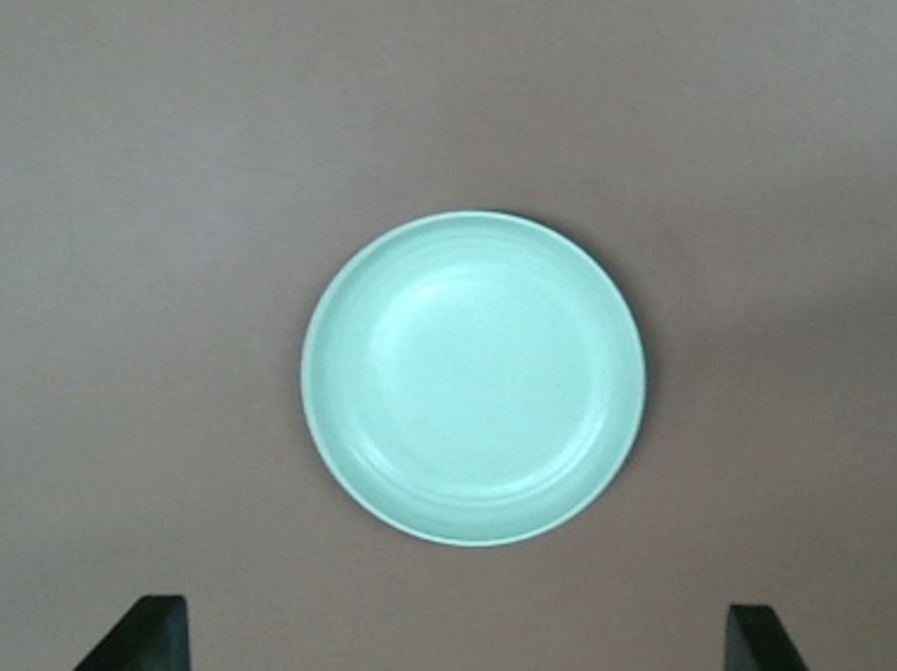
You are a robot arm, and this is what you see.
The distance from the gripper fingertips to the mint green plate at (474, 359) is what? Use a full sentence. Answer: The mint green plate is located 39 cm from the end effector's fingertips.
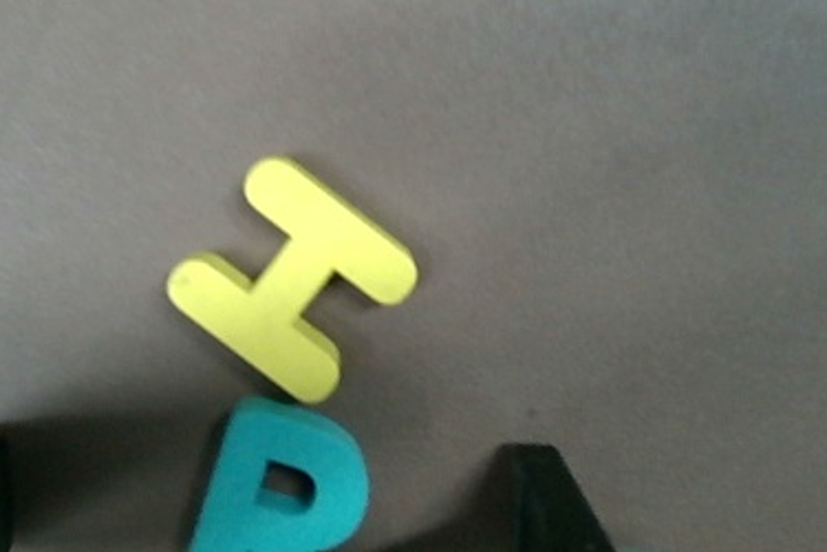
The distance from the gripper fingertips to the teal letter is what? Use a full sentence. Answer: The teal letter is located 3 cm from the end effector's fingertips.
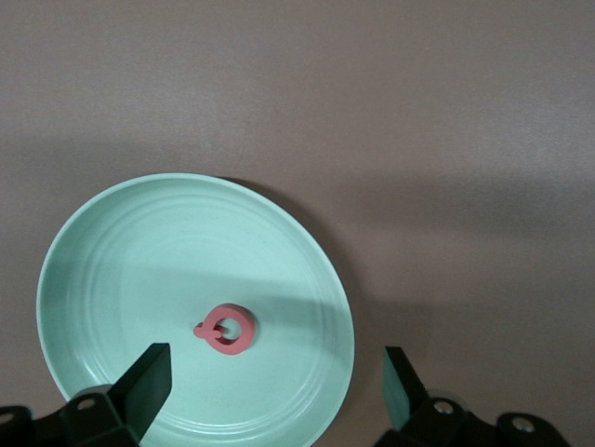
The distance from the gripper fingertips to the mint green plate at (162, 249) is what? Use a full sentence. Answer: The mint green plate is located 12 cm from the end effector's fingertips.
